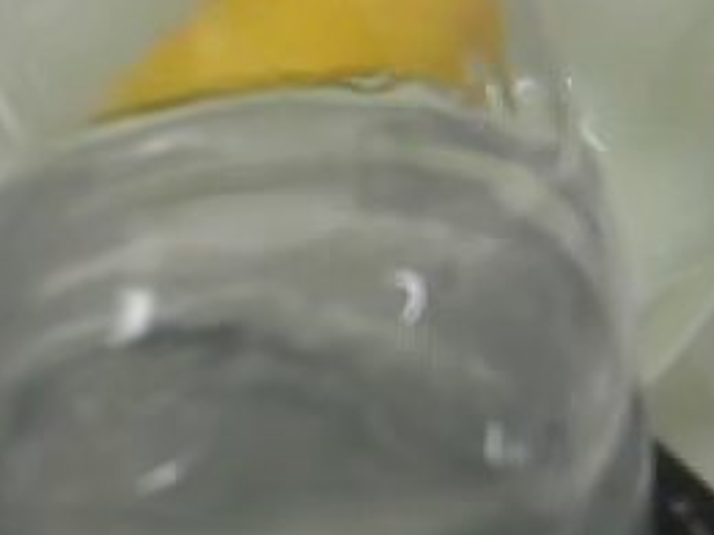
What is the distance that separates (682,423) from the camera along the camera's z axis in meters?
0.250

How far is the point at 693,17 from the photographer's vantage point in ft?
1.006

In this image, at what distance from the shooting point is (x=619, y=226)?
0.290 meters

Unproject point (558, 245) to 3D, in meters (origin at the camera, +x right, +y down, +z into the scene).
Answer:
(0.041, -0.005, 0.283)

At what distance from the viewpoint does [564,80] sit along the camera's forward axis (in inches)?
12.89

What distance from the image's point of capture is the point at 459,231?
0.283 metres

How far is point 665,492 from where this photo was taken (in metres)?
0.105

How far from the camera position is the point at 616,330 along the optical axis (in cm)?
26.4

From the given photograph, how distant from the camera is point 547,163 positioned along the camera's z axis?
30.5 cm

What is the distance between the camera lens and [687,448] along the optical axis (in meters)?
0.246
